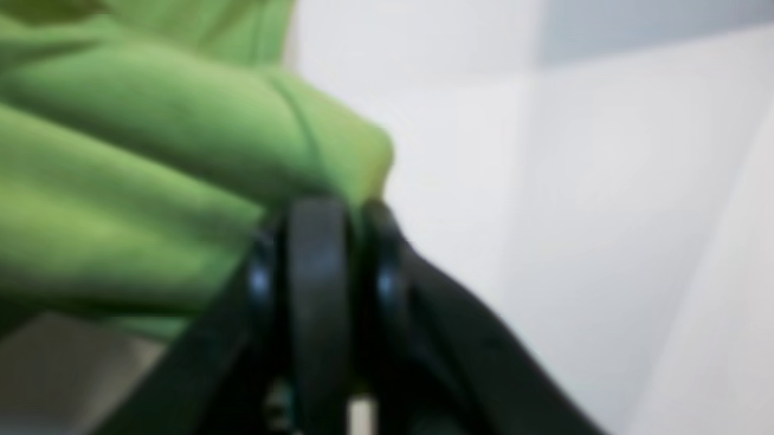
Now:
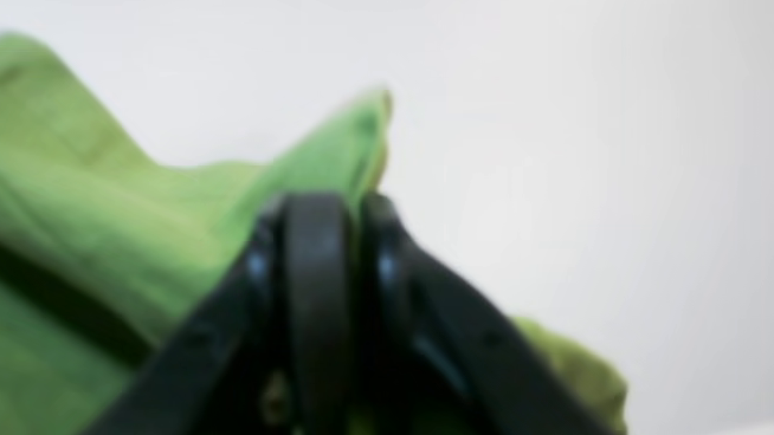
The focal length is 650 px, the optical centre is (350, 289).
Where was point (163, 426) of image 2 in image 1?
on the gripper
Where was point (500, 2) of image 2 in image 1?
out of view
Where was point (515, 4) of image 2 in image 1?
out of view
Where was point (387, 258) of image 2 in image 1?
on the gripper
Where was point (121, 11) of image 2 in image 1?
out of view
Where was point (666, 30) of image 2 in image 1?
out of view
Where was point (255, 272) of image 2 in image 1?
on the gripper
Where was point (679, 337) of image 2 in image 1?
out of view
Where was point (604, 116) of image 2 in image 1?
out of view
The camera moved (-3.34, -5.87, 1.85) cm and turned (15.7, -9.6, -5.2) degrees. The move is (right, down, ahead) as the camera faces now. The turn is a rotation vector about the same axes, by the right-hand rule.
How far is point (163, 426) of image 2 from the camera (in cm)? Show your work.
In image 1: it moves with the camera, so can't triangulate
Depth by eye: about 7.0 cm
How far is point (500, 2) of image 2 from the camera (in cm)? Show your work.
In image 1: out of view, so can't triangulate
Depth by eye: about 24.6 cm
